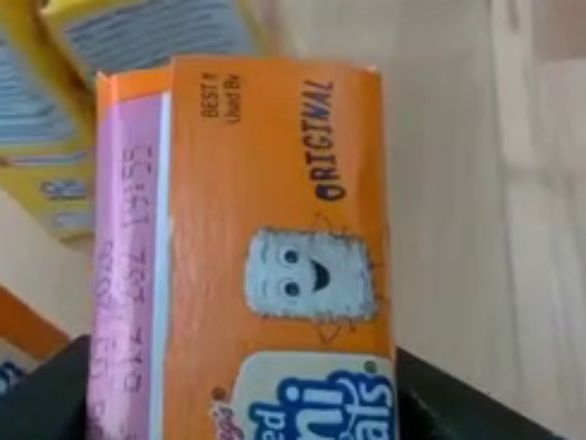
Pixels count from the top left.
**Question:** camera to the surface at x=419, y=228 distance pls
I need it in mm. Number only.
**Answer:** 245

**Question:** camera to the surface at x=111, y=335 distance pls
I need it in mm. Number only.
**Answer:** 82

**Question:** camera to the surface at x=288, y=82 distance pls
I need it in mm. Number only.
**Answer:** 97

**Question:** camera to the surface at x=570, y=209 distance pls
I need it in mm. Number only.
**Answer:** 399

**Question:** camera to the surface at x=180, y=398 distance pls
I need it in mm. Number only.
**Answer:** 77

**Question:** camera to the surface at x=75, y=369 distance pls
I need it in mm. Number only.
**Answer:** 89

